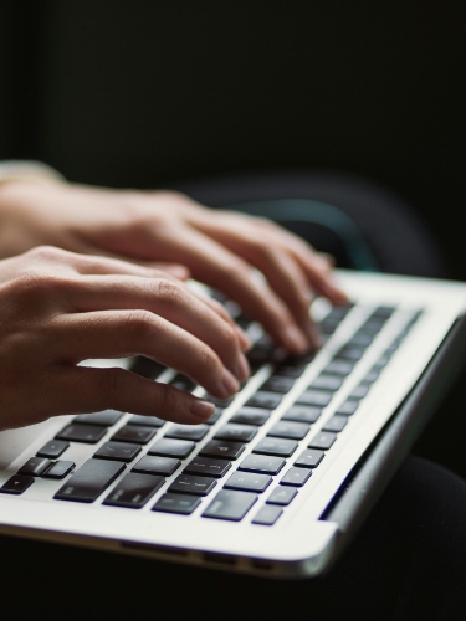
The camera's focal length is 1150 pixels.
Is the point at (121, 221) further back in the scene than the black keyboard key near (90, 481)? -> Yes
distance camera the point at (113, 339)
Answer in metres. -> It's 0.510 m away.
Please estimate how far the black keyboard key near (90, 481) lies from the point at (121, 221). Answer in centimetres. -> 24.0 cm
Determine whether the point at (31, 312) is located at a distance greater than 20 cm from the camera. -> Yes
